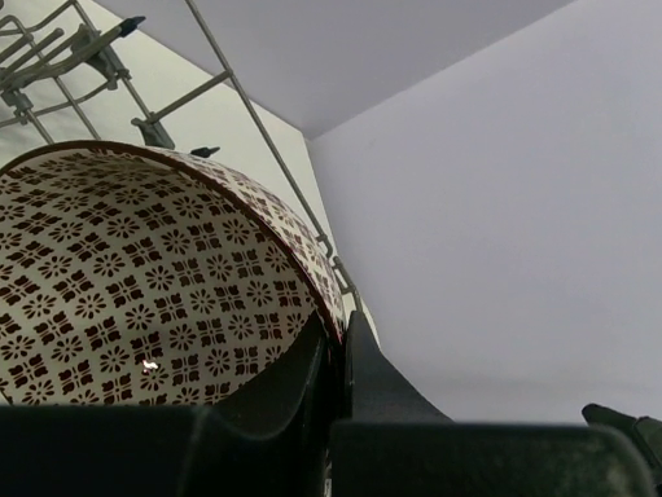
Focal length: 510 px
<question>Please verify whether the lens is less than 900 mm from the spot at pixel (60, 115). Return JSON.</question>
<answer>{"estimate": true}</answer>
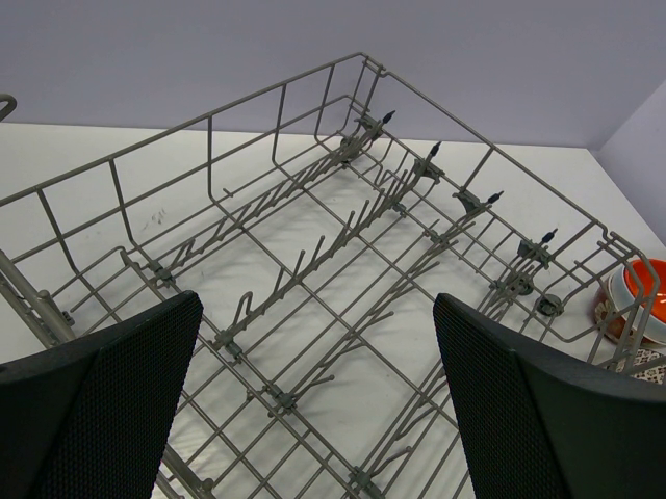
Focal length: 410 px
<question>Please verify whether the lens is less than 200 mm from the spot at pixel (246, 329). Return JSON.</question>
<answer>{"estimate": false}</answer>
